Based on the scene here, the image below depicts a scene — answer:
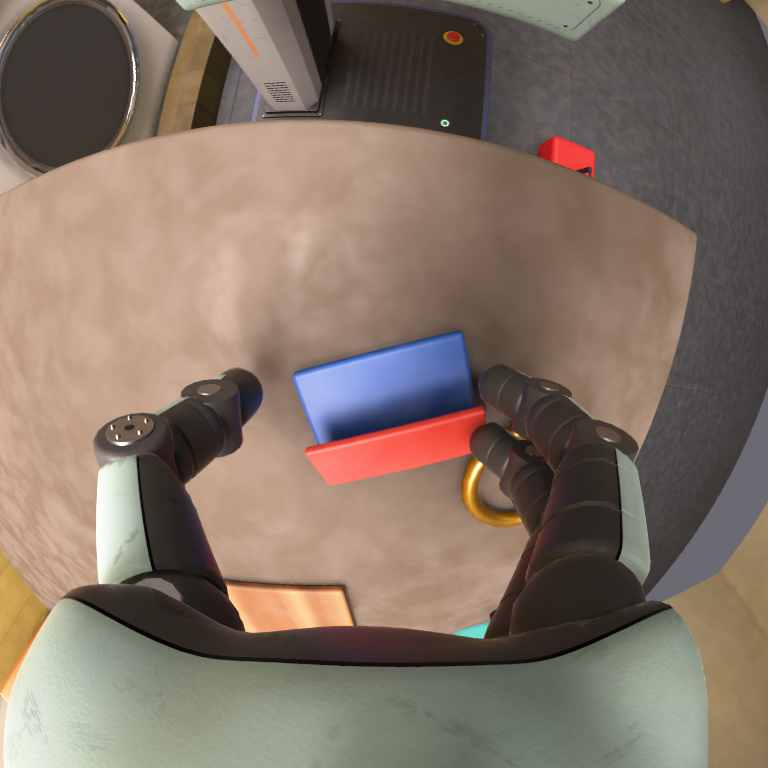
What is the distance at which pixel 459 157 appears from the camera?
0.462ft

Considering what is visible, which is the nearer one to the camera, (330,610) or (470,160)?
(470,160)

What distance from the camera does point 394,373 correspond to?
6.89 inches

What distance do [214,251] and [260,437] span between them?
114 millimetres

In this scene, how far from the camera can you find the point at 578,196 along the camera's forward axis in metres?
0.147

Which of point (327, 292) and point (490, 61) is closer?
point (327, 292)

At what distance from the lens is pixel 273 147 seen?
0.135 meters

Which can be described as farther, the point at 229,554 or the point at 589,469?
the point at 229,554

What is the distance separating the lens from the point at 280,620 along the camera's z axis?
0.266m

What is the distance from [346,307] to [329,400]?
51 mm

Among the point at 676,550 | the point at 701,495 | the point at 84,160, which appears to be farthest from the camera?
the point at 676,550

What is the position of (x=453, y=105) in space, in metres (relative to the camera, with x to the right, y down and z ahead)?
(0.157, -0.627, 0.556)

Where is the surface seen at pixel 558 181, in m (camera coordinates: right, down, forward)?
(0.097, -0.113, 0.144)

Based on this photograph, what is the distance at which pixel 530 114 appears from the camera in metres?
0.752

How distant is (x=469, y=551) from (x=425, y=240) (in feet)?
0.761

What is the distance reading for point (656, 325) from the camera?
0.580 ft

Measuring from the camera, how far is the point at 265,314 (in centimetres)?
16.8

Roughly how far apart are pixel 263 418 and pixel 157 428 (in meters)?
0.108

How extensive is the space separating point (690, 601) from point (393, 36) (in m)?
4.990

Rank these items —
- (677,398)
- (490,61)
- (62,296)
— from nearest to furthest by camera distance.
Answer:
(62,296) < (490,61) < (677,398)

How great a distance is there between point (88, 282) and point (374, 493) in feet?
0.798

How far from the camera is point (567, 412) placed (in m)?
0.102

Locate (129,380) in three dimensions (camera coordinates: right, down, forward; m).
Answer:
(-0.170, -0.002, 0.178)
